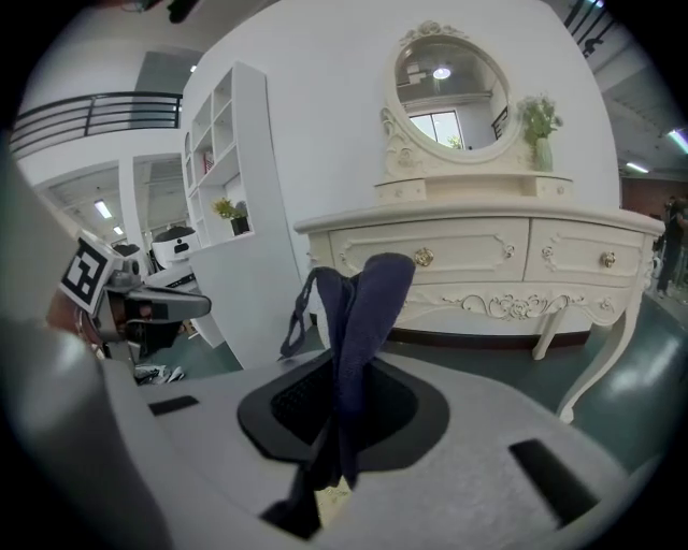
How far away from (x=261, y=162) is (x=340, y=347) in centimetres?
107.4

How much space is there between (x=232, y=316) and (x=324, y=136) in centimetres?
100.0

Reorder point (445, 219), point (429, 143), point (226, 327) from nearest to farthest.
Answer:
point (445, 219)
point (429, 143)
point (226, 327)

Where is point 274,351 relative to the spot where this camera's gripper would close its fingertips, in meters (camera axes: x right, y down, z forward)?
(-0.433, 0.457, 0.778)

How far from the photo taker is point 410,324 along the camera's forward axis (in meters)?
0.852

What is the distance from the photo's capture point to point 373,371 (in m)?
0.076

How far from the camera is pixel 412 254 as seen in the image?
27.9 cm

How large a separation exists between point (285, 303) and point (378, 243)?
34.03 inches

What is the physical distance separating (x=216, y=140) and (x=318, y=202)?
0.851m

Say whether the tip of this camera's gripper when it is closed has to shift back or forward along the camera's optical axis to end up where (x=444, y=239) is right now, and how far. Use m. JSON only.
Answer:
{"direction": "forward", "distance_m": 0.144}

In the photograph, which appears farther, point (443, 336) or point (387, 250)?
point (443, 336)

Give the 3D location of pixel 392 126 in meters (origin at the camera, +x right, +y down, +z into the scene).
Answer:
(0.186, -0.571, 0.507)

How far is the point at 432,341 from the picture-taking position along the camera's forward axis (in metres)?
0.800

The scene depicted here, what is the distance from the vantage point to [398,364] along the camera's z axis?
76mm

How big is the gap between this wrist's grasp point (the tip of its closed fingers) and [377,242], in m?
0.224

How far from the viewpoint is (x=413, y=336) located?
84.8 centimetres

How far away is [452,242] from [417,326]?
0.720 metres

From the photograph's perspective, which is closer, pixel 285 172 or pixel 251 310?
pixel 251 310

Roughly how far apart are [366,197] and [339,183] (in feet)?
0.525

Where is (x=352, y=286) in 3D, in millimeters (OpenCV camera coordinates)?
(4, 11, 99)

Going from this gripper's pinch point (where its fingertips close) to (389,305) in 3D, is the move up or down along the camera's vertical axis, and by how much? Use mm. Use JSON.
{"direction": "up", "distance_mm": 31}

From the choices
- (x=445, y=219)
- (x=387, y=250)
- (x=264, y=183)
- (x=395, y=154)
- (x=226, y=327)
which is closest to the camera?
(x=445, y=219)

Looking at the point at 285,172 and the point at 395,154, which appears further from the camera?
the point at 285,172

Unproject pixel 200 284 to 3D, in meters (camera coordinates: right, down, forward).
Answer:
(-0.616, 0.064, 0.547)

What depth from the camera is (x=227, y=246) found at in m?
0.656

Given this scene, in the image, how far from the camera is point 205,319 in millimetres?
979

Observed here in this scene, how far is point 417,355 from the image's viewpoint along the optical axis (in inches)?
31.04
